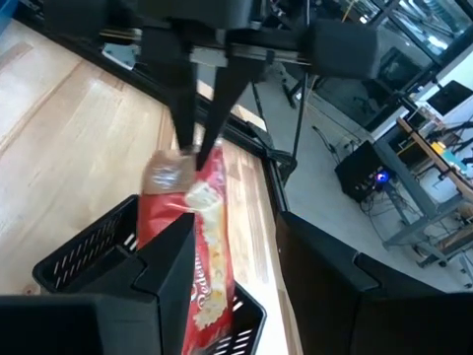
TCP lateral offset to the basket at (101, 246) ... left: 10.3 centimeters
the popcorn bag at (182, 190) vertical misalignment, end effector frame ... down: 2.6 centimeters
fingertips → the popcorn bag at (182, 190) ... 10.4 centimeters
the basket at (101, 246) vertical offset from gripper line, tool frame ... down: 9.1 centimeters
